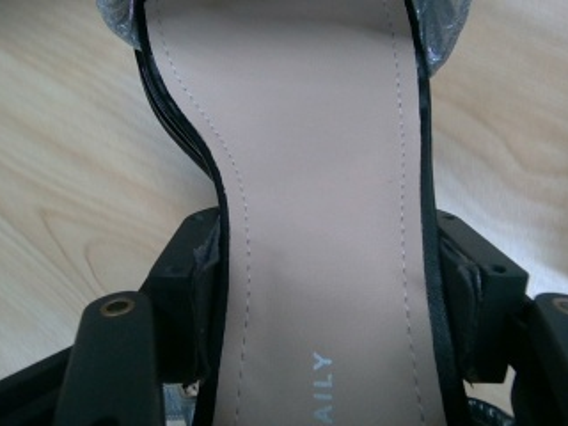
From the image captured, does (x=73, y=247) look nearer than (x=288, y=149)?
No

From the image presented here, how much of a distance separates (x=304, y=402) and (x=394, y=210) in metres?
0.04

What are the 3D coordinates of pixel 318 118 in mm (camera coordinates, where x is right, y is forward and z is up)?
(8, 93, 23)

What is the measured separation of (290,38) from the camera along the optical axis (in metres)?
0.10

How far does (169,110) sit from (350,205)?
5.1 centimetres

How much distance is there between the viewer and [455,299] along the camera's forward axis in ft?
0.25

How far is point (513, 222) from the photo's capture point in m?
0.15

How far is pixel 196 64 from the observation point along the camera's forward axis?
0.324 ft

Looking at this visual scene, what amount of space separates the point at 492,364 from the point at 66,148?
0.624 feet

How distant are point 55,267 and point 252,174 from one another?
128mm

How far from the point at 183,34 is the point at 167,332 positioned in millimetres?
75

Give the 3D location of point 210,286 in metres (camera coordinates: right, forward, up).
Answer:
(-0.015, 0.078, -0.015)

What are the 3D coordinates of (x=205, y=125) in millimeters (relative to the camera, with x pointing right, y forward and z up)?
(-19, 95, 22)

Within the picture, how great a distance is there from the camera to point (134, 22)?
10.2 centimetres

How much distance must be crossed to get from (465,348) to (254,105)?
7.1 cm

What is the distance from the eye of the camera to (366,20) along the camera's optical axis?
0.319 ft

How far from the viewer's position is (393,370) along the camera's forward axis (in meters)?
0.07

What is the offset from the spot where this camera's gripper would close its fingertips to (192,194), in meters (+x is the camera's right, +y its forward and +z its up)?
(-0.049, 0.059, 0.015)

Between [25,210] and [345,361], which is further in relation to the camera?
[25,210]

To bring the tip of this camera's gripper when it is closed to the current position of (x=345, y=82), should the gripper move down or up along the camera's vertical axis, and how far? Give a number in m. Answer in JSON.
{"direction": "up", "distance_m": 0.039}

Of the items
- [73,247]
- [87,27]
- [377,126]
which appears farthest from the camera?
[87,27]

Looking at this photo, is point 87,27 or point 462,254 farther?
point 87,27

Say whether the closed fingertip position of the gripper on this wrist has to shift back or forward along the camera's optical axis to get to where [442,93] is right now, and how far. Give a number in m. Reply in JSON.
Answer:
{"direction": "forward", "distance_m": 0.057}

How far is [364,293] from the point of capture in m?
0.08

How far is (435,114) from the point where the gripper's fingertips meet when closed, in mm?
93

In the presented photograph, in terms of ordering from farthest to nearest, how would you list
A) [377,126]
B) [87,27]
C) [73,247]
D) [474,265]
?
[87,27]
[73,247]
[377,126]
[474,265]

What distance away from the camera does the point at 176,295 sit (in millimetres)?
69
